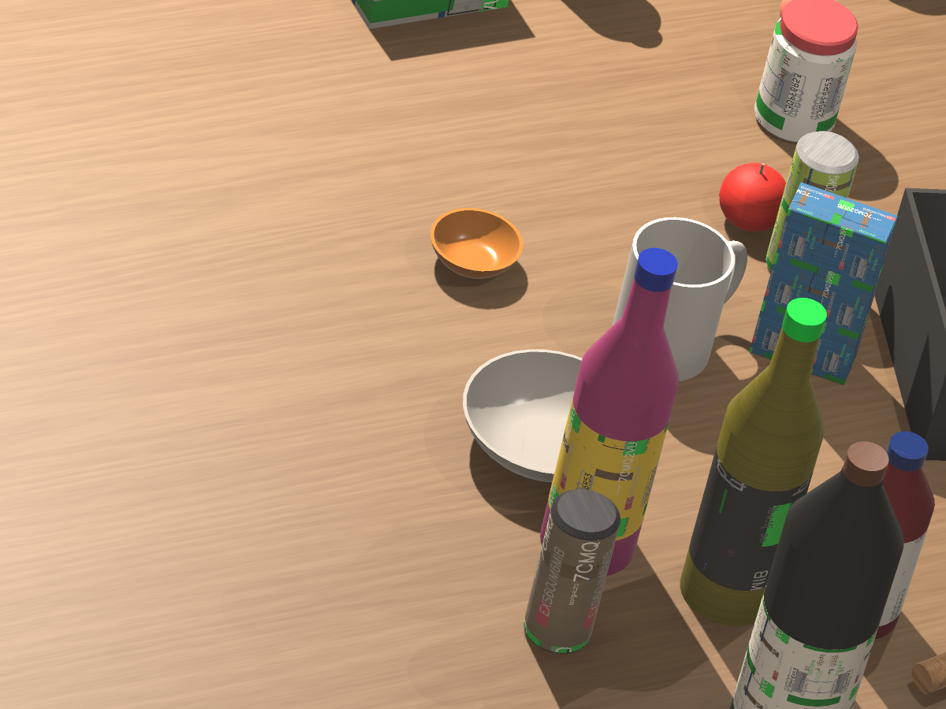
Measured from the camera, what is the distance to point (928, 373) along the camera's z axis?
11.813 feet

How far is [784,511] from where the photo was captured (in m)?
3.368

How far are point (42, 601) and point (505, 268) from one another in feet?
1.784

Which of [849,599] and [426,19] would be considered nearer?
[849,599]

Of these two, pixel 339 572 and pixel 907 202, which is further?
pixel 907 202

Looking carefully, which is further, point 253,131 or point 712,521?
point 253,131

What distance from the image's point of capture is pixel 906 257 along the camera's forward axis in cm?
367.0

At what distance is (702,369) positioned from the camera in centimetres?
365.5

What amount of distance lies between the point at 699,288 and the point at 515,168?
0.298m

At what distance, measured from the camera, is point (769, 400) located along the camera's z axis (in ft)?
10.862

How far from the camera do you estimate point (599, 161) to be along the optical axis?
12.568 feet

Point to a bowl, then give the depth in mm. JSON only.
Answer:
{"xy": [475, 243], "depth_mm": 3722}

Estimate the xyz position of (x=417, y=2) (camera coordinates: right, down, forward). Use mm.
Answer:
(-49, -311, 3914)

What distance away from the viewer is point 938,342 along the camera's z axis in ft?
11.732

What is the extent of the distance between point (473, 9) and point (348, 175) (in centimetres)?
26.3

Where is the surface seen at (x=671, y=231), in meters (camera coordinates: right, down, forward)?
(0.163, -0.101, 3.634)

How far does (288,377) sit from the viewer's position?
357.3 cm

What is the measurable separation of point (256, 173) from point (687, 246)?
38.0 cm
